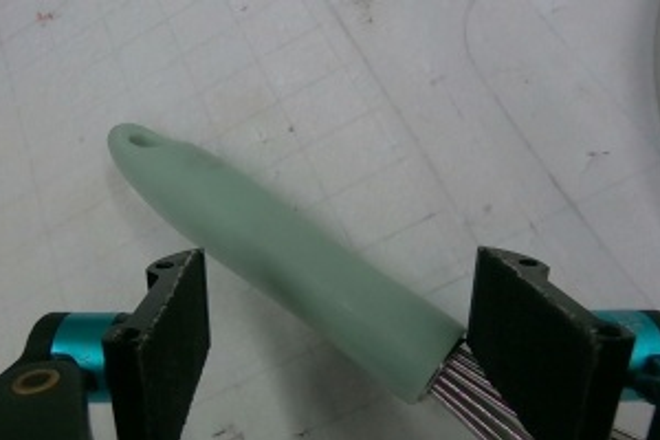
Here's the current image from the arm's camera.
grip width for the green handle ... 21 mm.
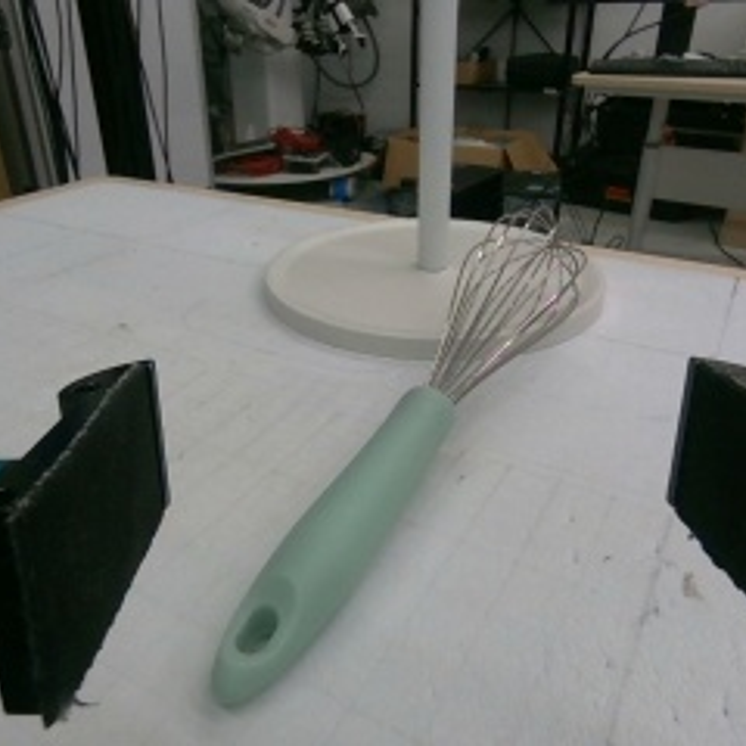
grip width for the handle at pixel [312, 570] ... 26 mm.
